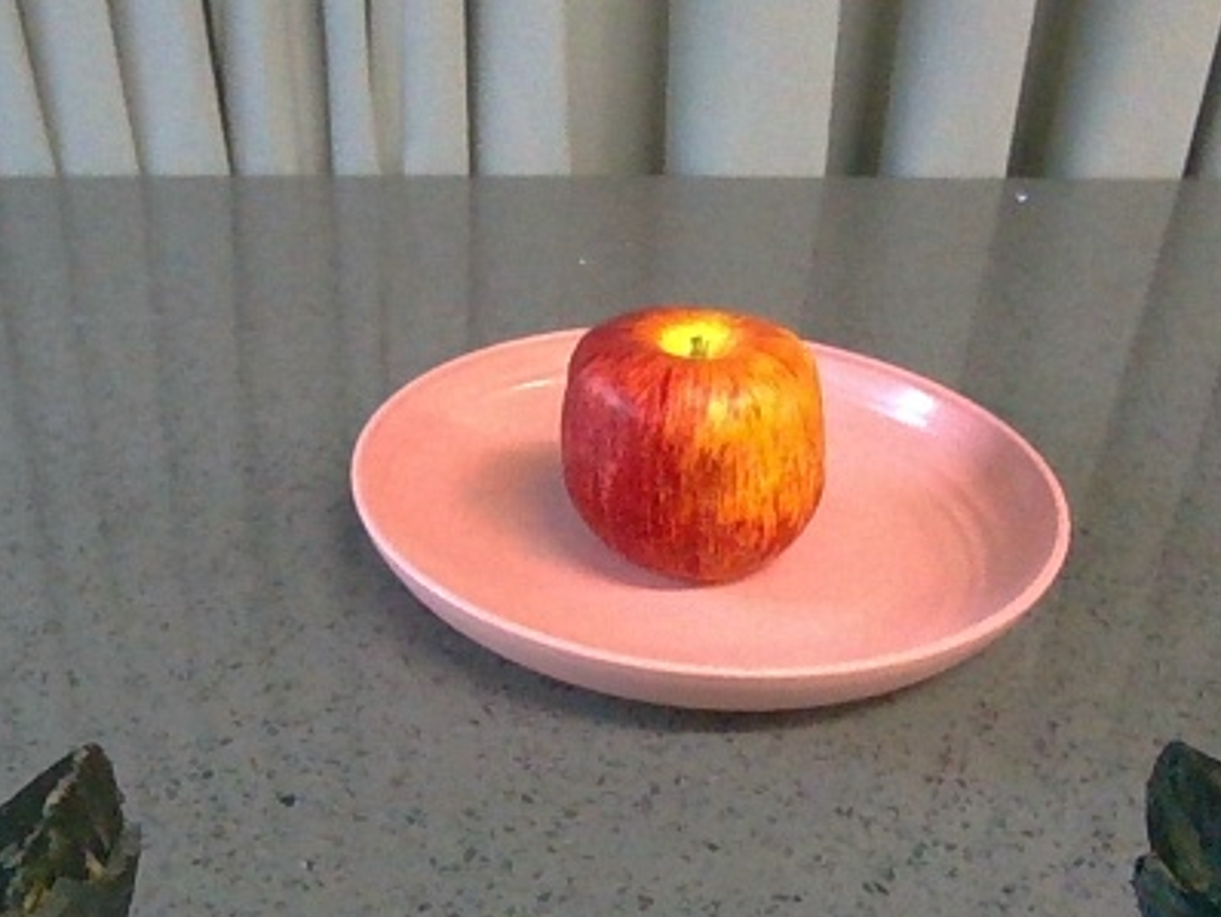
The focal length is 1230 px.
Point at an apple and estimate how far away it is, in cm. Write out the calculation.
Pixel: (688, 443)
Endpoints: (693, 308), (693, 584)
Apparent span = 584 - 308 = 276 px
True span ≈ 7.4 cm
Depth = focal length × true span / apparent span = 1230 × 7.4 / 276 = 33.0 cm
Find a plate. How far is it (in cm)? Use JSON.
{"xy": [934, 562], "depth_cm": 34.1}
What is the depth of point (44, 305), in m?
0.55
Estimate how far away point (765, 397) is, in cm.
30.2
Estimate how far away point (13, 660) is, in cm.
31.4
